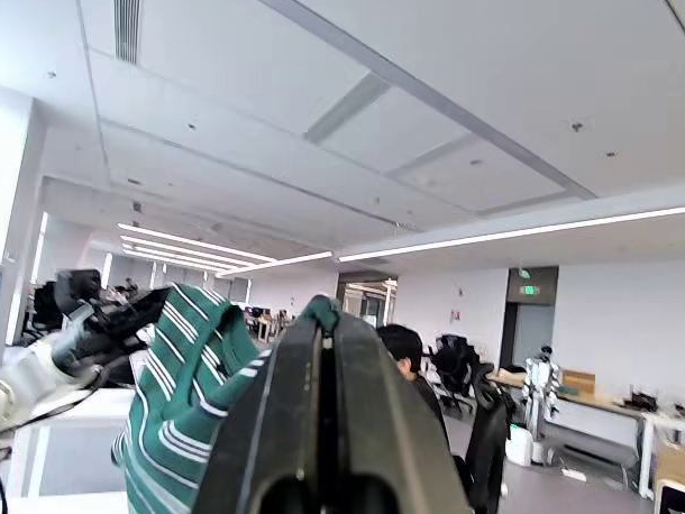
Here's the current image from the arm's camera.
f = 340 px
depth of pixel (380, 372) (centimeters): 6.5
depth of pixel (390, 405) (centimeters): 5.9
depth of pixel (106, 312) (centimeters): 36.7
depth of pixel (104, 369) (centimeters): 37.4
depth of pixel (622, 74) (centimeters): 161.6
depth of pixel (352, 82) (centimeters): 183.9
